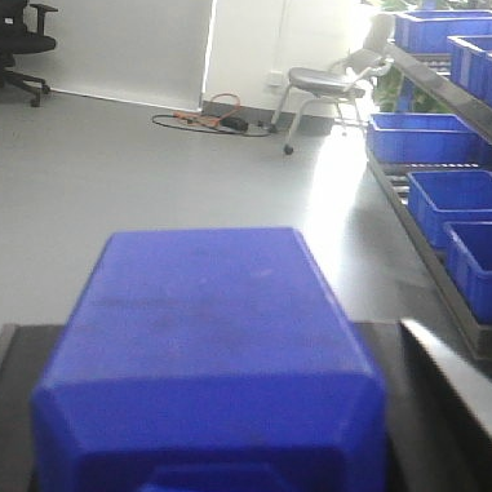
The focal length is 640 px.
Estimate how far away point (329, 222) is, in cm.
264.5
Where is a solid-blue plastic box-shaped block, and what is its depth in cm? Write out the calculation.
Location: (211, 388)
Endpoints: (41, 375), (380, 375)
Apparent size = 380 − 41 = 339 px
Real size ≈ 3.7 cm
Distance from the camera = focal length × real size / apparent size = 640 × 3.7 / 339 = 7.0 cm
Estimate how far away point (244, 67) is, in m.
3.733
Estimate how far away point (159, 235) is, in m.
0.109
